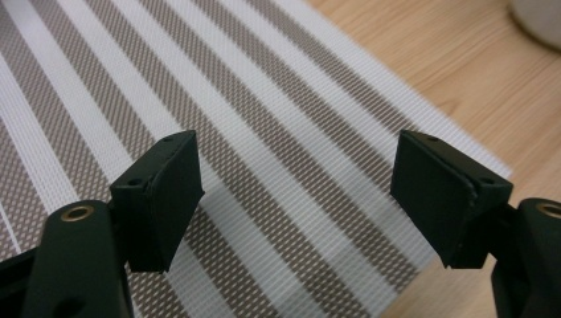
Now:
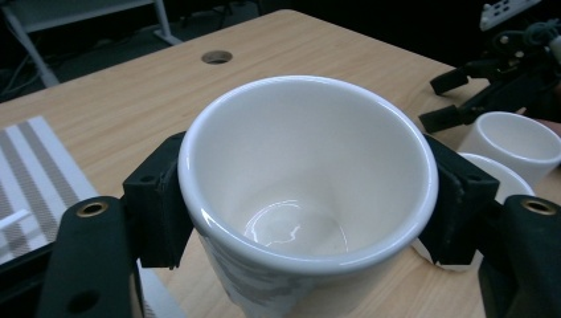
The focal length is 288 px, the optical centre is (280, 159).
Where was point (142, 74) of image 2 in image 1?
out of view
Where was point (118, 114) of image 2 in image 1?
out of view
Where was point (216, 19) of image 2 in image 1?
out of view
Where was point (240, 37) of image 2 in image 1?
out of view
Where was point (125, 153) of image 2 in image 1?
out of view
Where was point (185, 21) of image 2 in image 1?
out of view
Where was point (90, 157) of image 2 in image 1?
out of view
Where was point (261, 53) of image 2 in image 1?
out of view
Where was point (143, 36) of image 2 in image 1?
out of view
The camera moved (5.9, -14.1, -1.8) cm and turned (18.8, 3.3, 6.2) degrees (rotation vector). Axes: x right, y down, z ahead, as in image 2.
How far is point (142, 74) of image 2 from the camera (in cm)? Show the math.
Same point in image 1: out of view, so can't triangulate
Estimated depth: about 42.1 cm
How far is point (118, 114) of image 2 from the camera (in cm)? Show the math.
Same point in image 1: out of view, so can't triangulate
Estimated depth: about 35.3 cm
